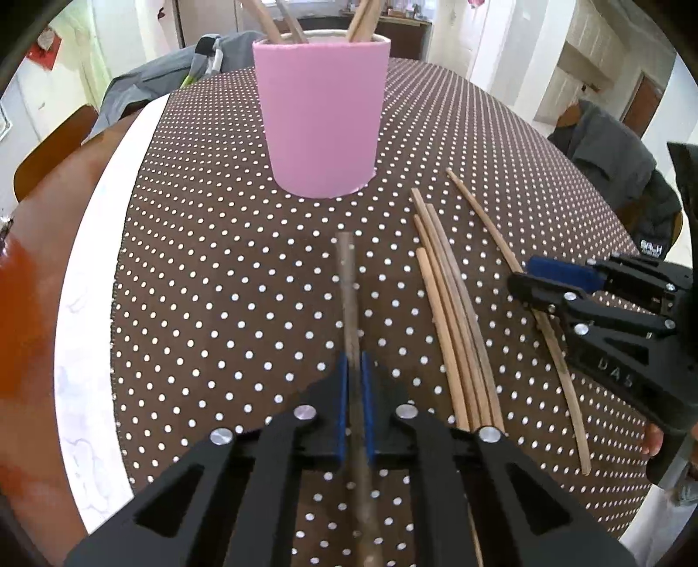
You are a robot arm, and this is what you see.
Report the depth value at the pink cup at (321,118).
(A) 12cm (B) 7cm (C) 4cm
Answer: (A)
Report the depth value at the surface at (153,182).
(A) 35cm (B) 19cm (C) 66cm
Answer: (B)
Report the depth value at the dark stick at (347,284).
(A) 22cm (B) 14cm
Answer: (B)
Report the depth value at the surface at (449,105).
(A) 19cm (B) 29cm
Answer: (B)
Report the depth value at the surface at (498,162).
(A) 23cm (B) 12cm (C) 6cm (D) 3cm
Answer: (A)
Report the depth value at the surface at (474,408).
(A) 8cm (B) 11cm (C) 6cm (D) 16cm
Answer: (B)
